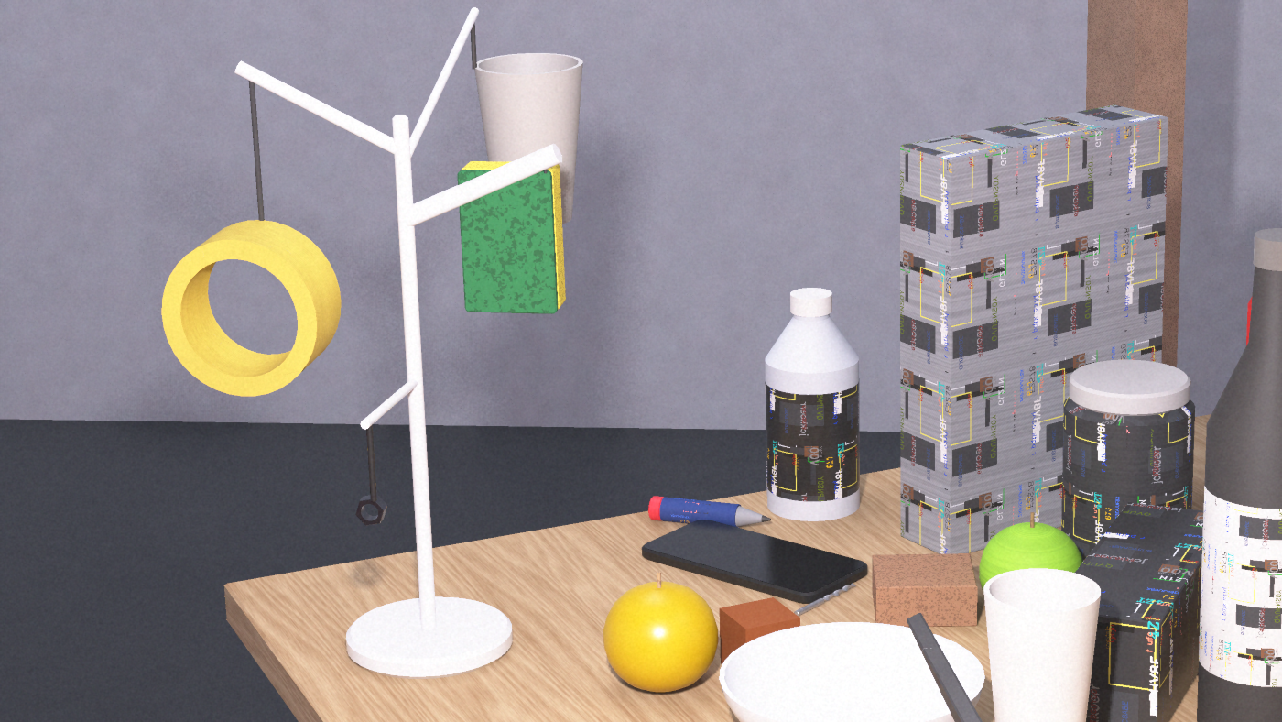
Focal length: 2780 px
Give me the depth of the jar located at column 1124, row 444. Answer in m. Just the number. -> 1.81
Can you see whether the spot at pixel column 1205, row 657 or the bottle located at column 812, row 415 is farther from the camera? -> bottle located at column 812, row 415
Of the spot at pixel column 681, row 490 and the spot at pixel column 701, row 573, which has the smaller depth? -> spot at pixel column 701, row 573
